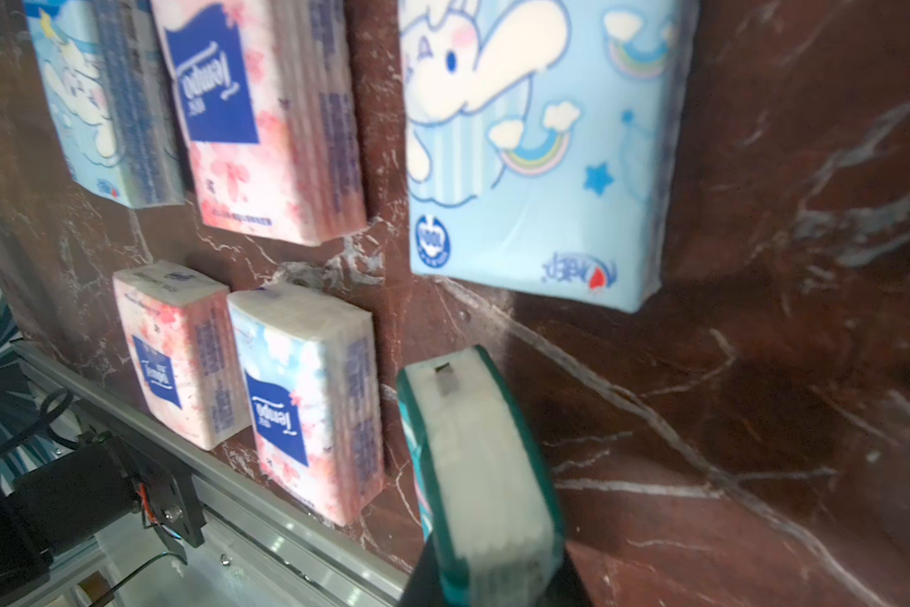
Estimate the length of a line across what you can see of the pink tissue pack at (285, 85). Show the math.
Real span ~ 5.0 cm
Edges: (175, 97), (350, 79)
Apparent span = sqrt((350 - 175)**2 + (97 - 79)**2) = 176 px
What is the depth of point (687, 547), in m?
0.116
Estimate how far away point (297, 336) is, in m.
0.133
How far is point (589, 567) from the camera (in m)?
0.137
